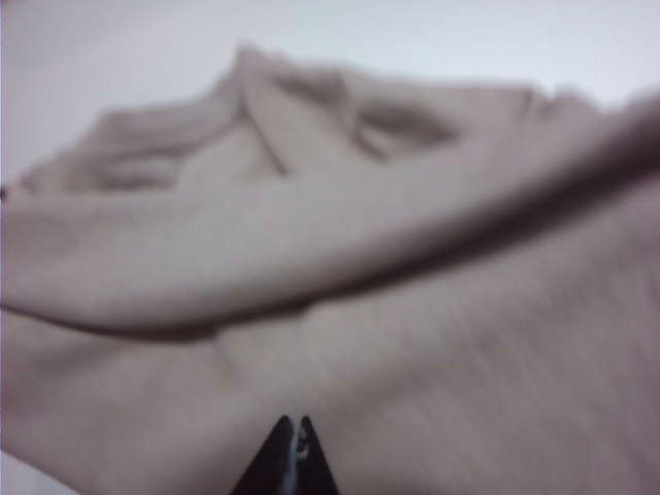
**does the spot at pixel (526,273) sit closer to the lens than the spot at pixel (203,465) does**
Yes.

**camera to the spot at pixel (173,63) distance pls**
About 291 mm.

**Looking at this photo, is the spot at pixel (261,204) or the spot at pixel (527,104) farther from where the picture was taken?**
The spot at pixel (261,204).

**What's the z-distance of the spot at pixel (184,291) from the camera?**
About 240 mm.

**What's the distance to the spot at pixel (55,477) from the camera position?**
About 288 mm.

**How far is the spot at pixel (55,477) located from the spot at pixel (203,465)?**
About 141 mm.

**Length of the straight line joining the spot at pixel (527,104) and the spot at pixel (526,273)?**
About 59 mm.

